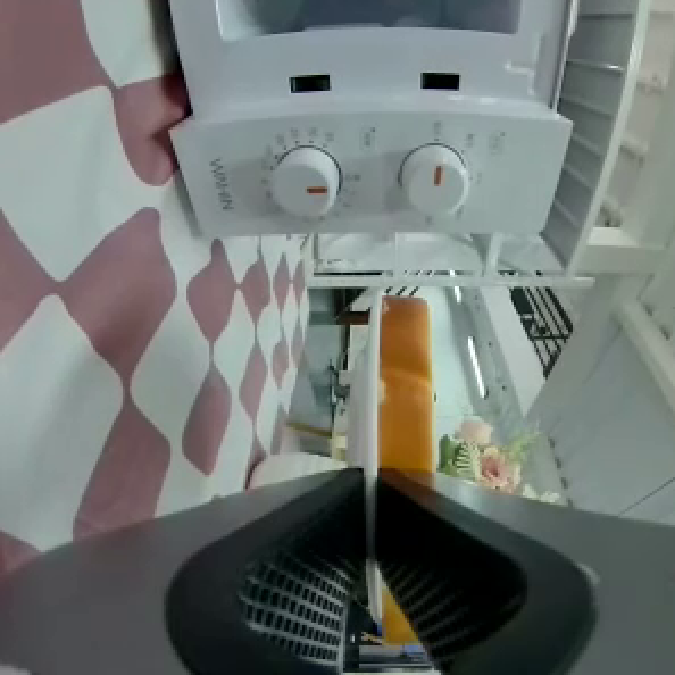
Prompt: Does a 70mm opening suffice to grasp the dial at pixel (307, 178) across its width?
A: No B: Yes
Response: B

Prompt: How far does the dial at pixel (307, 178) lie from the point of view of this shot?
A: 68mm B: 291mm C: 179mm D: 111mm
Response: C

